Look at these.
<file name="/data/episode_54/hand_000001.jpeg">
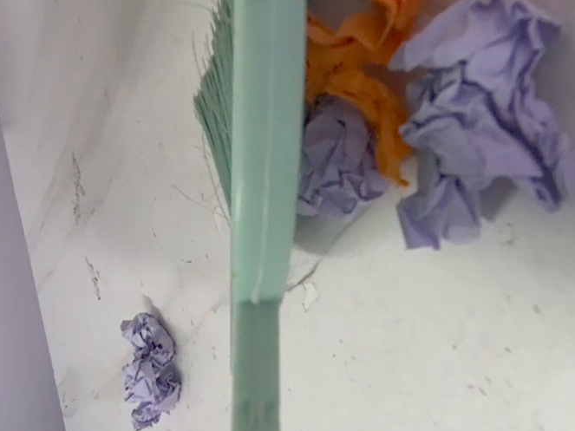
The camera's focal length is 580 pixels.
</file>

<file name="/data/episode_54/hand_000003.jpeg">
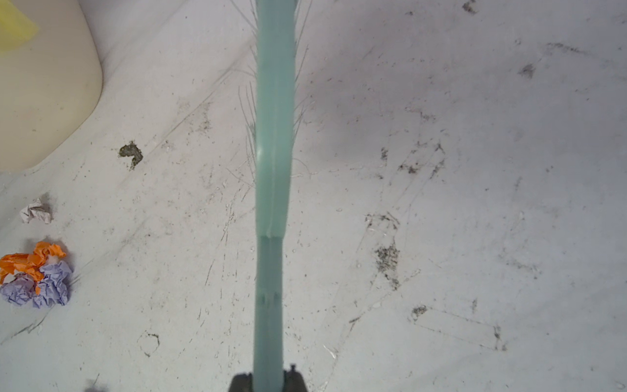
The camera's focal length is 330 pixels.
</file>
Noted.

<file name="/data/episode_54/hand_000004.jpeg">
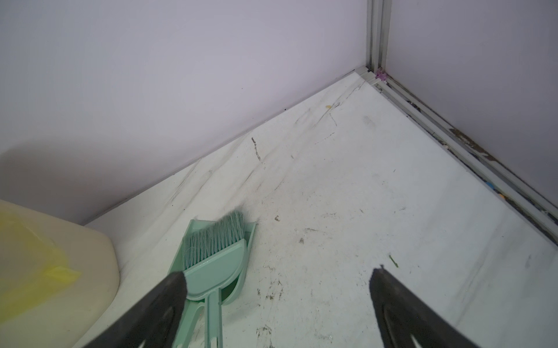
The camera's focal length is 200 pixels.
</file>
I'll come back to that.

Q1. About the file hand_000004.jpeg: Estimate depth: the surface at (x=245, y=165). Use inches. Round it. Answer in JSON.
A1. {"result_in": 17}

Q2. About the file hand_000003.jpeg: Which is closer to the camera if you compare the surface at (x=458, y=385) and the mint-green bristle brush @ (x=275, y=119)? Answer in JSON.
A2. {"result": "mint-green bristle brush @ (x=275, y=119)"}

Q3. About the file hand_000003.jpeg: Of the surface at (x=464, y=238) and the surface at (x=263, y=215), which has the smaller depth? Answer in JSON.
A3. {"result": "surface at (x=263, y=215)"}

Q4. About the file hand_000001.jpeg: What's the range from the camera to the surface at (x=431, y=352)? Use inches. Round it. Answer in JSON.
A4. {"result_in": 6}

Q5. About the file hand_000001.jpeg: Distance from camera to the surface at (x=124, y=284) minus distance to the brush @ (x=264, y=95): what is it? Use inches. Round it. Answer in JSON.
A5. {"result_in": 10}

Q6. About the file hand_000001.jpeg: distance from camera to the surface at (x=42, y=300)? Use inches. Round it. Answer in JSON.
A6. {"result_in": 20}

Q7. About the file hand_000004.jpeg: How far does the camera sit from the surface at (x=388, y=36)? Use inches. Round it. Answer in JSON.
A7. {"result_in": 16}

